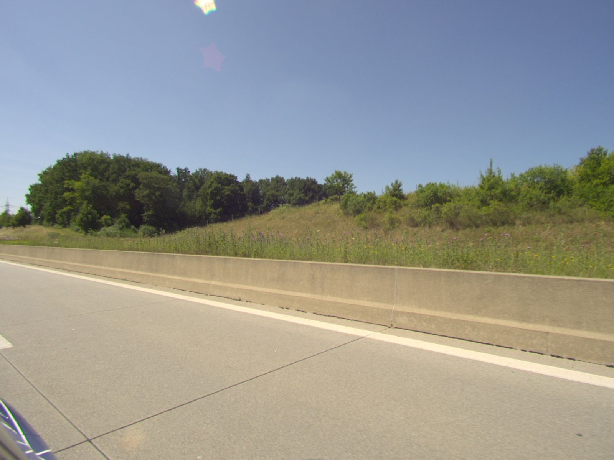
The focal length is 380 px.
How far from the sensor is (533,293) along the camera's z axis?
473cm

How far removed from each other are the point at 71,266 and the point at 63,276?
6.35ft

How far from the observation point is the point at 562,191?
33.3 meters

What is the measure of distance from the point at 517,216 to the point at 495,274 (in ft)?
98.7

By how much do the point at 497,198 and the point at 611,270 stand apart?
106 ft

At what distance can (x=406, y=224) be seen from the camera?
124ft

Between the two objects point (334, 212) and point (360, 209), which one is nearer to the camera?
point (360, 209)

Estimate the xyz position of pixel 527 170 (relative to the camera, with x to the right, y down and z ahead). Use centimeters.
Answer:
(1949, -512, 3330)

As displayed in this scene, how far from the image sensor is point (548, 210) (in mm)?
29910

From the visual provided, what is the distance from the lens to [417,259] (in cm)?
731

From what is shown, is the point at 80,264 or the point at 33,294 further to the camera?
the point at 80,264

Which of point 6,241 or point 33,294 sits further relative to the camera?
point 6,241

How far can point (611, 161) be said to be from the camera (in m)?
29.1

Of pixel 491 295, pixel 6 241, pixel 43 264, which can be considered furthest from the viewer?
pixel 6 241

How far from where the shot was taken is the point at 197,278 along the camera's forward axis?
32.4ft

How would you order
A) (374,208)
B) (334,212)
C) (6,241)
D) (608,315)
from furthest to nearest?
(334,212), (374,208), (6,241), (608,315)

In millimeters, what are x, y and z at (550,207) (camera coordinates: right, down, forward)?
(19842, -1787, 30664)

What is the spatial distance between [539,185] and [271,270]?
3186cm

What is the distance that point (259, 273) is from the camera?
831cm

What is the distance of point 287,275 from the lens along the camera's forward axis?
25.2 feet

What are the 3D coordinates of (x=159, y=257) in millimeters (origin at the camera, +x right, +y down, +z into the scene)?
(-4323, 798, 11387)

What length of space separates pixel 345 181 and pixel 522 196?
21775 mm

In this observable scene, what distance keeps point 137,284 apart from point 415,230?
95.3 ft
